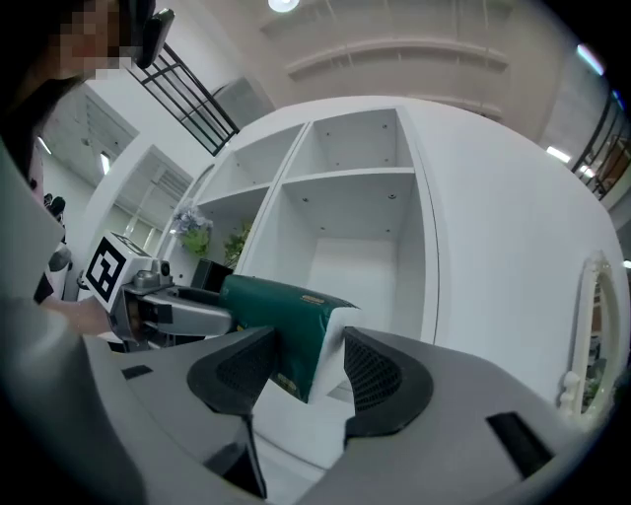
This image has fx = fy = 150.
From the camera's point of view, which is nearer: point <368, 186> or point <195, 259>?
point <368, 186>
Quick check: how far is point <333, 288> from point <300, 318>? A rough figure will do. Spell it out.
thirty-four centimetres
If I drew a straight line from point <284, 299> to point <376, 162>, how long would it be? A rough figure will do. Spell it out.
sixty centimetres
